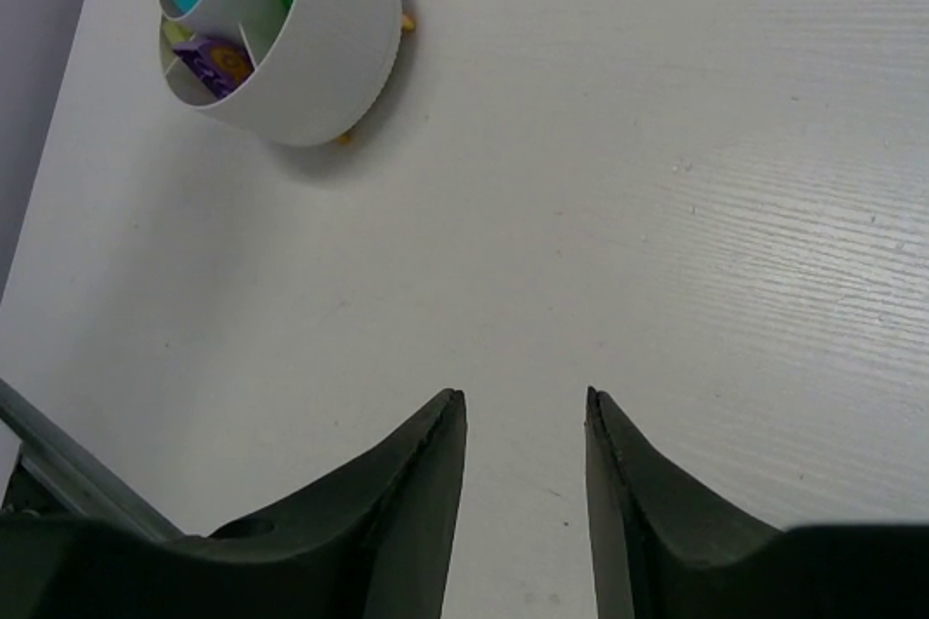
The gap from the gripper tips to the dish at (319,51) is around 13.0 inches.
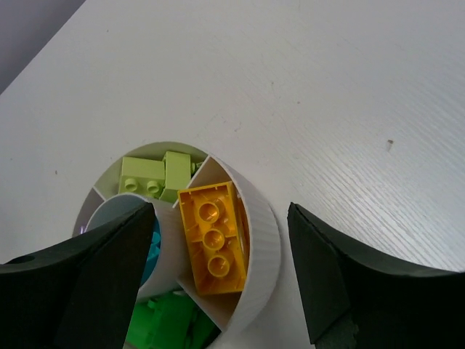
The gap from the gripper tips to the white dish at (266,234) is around 2.0 inches.
